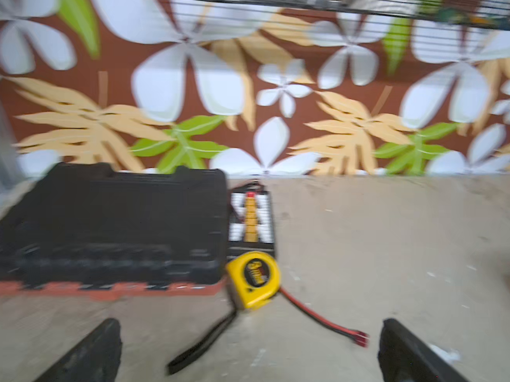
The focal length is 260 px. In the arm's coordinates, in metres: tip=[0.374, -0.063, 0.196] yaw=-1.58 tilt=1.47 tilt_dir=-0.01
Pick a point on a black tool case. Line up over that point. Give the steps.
Black tool case: at (102, 227)
Going straight down, the gripper lands: below the picture
Gap right in the picture ≈ -0.161 m
Gap up in the picture ≈ 0.183 m
Picture right, in the arm's axes = (cos(yaw), sin(yaw)) = (cos(-1.58), sin(-1.58)) = (-0.009, -1.000)
Picture up, in the arm's axes = (-sin(yaw), cos(yaw)) = (1.000, -0.009)
Move = gap right × picture right + gap up × picture up = -0.161 × (-0.009, -1.000) + 0.183 × (1.000, -0.009) = (0.184, 0.159) m
Target = tip + move = (0.374, -0.063) + (0.184, 0.159) = (0.558, 0.096) m
Length of the move = √(0.184² + 0.159²) = 0.243 m
Already lined up (within 0.02 m)? 0.243 ≥ 0.02, so no
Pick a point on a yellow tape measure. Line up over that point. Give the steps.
Yellow tape measure: at (253, 269)
Going straight down, the gripper lands: below the picture
Gap right in the picture ≈ 0.018 m
Gap up in the picture ≈ 0.161 m
Picture right, in the arm's axes = (cos(yaw), sin(yaw)) = (cos(-1.58), sin(-1.58)) = (-0.009, -1.000)
Picture up, in the arm's axes = (-sin(yaw), cos(yaw)) = (1.000, -0.009)
Move = gap right × picture right + gap up × picture up = 0.018 × (-0.009, -1.000) + 0.161 × (1.000, -0.009) = (0.161, -0.019) m
Target = tip + move = (0.374, -0.063) + (0.161, -0.019) = (0.535, -0.082) m
Length of the move = √(0.161² + (-0.019)²) = 0.162 m
Already lined up (within 0.02 m)? 0.162 ≥ 0.02, so no
